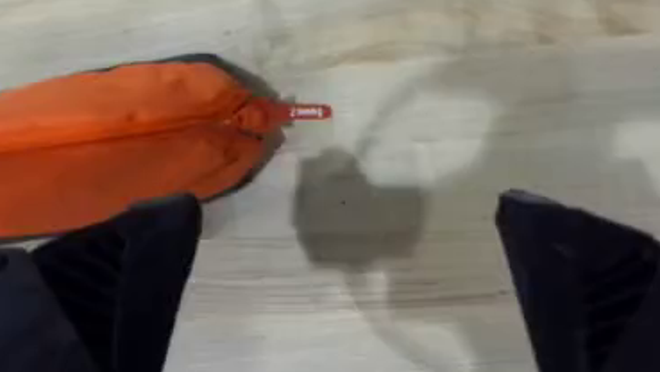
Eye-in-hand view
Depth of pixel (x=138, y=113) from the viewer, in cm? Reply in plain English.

It's about 30.2 cm away.

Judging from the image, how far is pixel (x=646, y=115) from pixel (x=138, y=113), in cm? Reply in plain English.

About 25.3 cm, straight-line.

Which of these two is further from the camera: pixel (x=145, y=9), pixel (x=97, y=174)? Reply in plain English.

Pixel (x=145, y=9) sits farther back.

